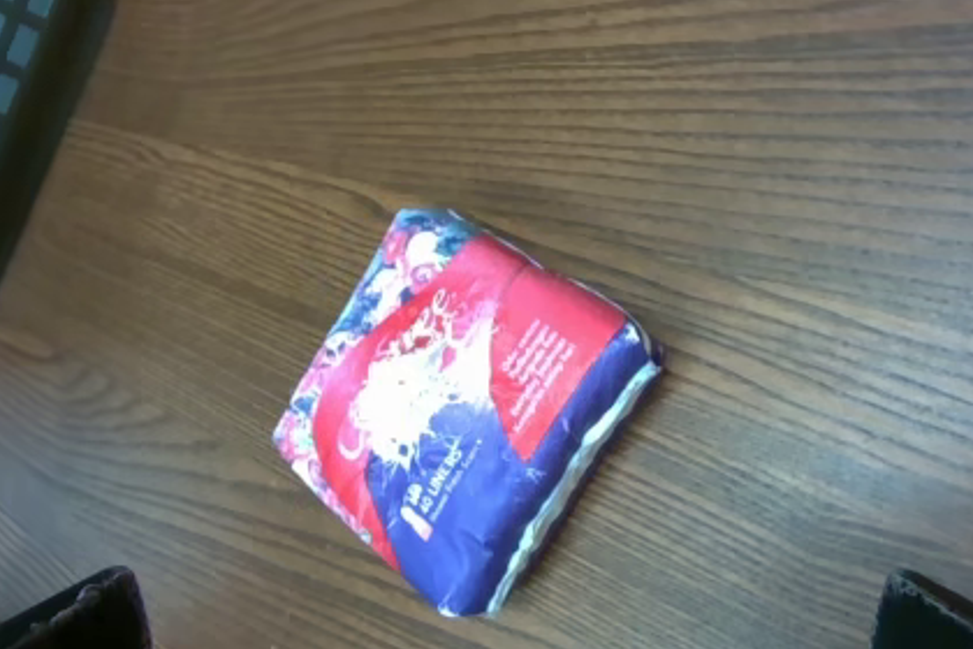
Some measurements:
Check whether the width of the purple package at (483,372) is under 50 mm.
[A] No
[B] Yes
A
